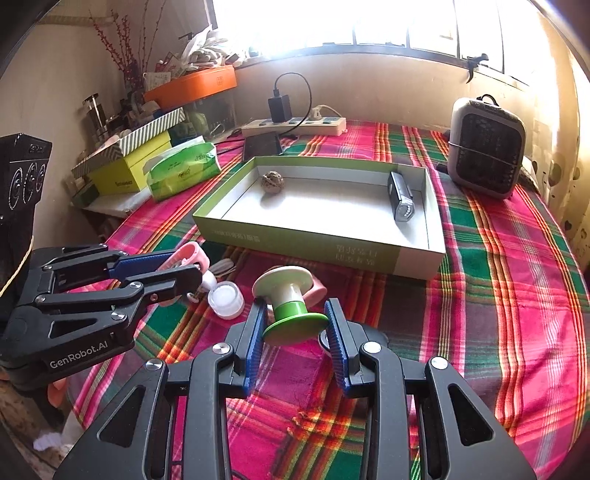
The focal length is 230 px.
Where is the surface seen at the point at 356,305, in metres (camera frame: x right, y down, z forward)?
(0.049, 0.045, 0.168)

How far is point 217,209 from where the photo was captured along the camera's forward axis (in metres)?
0.26

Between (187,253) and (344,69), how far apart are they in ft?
1.96

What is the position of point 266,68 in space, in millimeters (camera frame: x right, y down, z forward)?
(-80, -527, 512)

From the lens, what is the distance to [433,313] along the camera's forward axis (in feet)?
0.49

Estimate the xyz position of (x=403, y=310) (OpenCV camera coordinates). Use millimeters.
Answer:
(85, 48, 157)

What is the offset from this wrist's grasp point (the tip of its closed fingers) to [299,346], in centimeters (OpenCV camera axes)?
(0.3, 3.4, 2.3)

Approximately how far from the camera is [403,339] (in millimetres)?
141

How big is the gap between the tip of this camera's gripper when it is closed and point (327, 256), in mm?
73

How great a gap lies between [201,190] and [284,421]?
34.4 cm

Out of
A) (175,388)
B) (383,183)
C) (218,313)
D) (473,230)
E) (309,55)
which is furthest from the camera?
(309,55)

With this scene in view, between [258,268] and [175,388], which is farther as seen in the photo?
[258,268]

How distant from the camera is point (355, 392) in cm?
6.6

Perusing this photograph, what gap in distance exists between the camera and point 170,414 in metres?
0.06

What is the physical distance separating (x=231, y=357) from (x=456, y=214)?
0.910 ft

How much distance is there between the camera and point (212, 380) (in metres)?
0.06

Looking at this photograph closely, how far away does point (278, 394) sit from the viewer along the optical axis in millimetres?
129

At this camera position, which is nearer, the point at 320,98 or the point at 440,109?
the point at 440,109

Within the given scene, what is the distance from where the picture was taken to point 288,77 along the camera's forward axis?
20.34 inches

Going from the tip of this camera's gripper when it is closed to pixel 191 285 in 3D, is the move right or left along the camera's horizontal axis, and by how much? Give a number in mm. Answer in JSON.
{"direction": "left", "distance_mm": 68}

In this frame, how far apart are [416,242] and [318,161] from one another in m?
0.16

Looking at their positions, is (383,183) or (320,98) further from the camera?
(320,98)

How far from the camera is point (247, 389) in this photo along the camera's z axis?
67 mm

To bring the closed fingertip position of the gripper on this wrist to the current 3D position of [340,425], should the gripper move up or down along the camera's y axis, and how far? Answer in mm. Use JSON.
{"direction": "down", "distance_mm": 73}

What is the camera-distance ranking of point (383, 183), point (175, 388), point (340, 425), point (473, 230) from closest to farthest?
point (175, 388), point (340, 425), point (473, 230), point (383, 183)

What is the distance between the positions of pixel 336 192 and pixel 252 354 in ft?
0.77

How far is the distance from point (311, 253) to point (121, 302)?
15.0 cm
